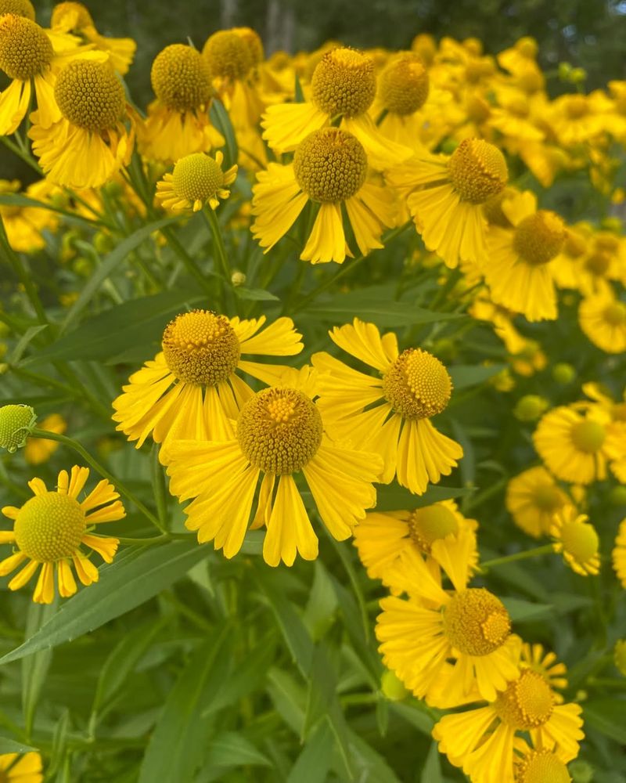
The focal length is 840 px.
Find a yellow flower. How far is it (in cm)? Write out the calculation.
Location: (277, 460)
Opposite edges: (170, 489), (379, 461)
Apparent size = sqrt((379 - 170)^2 + (489 - 461)^2) = 211 px
Real size: about 3.9 cm
Distance = focal length * real size / apparent size = 840 * 3.9 / 211 = 15.5 cm
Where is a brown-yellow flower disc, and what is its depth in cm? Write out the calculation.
Location: (279, 431)
Opposite edges: (275, 474), (284, 388)
Apparent size = sqrt((284 - 275)^2 + (474 - 388)^2) = 86 px
Real size: about 1.6 cm
Distance = focal length * real size / apparent size = 840 * 1.6 / 86 = 15.6 cm
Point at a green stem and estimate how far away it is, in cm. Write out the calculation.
Location: (99, 470)
Opposite edges: (35, 427), (163, 531)
Apparent size = sqrt((163 - 35)^2 + (531 - 427)^2) = 165 px
Real size: about 3.0 cm
Distance = focal length * real size / apparent size = 840 * 3.0 / 165 = 15.3 cm
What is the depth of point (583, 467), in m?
0.263
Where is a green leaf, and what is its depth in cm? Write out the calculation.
Location: (120, 328)
Opposite edges: (24, 362), (203, 294)
Apparent size = sqrt((203 - 24)^2 + (362 - 294)^2) = 191 px
Real size: about 4.4 cm
Distance = focal length * real size / apparent size = 840 * 4.4 / 191 = 19.4 cm
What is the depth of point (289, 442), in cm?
15.4
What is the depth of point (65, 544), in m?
0.157
